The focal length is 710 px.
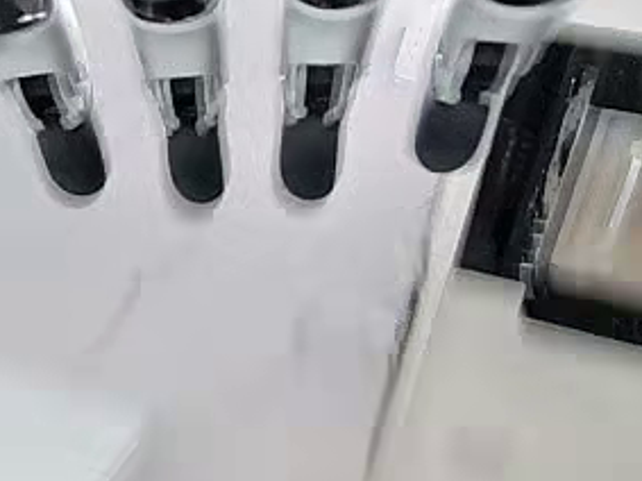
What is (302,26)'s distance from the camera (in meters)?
0.132

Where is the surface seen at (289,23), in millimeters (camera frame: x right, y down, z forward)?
(-6, -41, 135)

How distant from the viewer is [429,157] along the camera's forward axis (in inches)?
6.70

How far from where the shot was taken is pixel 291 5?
0.413 ft

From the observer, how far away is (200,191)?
0.547 feet

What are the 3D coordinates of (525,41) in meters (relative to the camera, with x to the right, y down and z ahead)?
(0.034, -0.034, 0.129)

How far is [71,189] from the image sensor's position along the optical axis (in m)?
0.170

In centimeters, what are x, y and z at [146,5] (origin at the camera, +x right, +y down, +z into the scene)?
(-2.8, -3.8, 11.0)

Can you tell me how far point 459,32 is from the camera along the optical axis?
0.430 ft

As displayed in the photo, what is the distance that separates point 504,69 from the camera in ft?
0.466

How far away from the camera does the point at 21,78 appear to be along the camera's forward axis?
0.135 m

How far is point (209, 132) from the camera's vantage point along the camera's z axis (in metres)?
0.158
